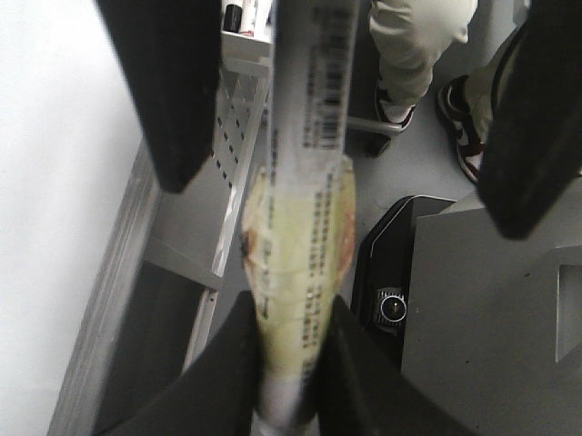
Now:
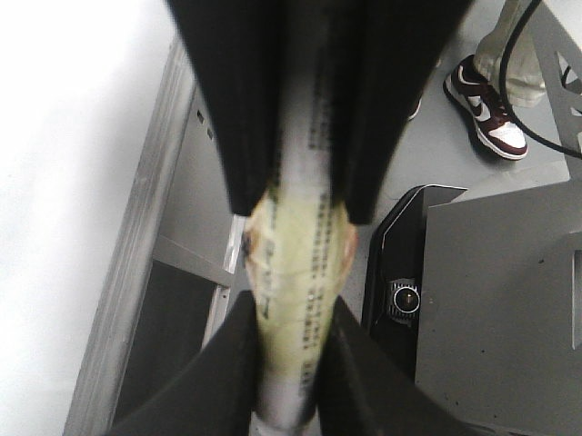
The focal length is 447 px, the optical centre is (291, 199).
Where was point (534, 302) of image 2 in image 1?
[518, 314]
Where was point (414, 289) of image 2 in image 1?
[401, 298]
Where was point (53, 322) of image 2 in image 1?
[41, 321]
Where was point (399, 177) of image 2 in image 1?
[390, 187]
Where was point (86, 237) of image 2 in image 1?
[78, 236]
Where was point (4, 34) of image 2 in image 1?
[4, 30]
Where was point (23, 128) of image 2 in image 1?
[19, 125]
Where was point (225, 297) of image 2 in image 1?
[213, 300]
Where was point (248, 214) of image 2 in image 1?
moved
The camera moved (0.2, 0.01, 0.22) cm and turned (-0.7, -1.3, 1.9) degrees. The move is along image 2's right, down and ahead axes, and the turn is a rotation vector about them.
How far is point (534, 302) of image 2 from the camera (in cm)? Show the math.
Match in image 1: (518, 314)
Lens distortion: small
Without the rotation = (518, 314) rotated by (0.7, 1.3, -1.9) degrees = (534, 302)
Parallax in x = 534 - 534 = 0 px, too small to triangulate
Estimated depth ≈ 52.6 cm
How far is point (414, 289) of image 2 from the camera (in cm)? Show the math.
Match in image 1: (401, 298)
Lens distortion: small
Without the rotation = (401, 298) rotated by (0.7, 1.3, -1.9) degrees = (415, 289)
Parallax in x = 415 - 414 = 1 px, too small to triangulate
Estimated depth ≈ 84.1 cm
